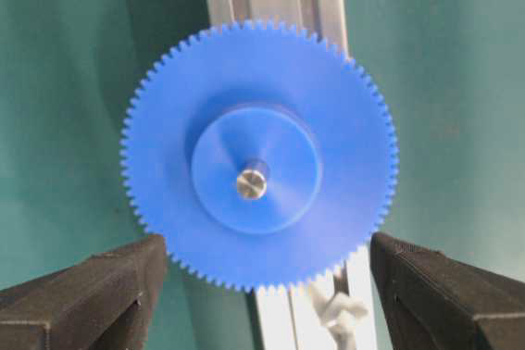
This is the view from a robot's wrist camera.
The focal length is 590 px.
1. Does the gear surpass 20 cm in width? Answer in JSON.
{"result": false}
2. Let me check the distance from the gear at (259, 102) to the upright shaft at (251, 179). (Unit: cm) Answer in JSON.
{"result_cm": 3.5}
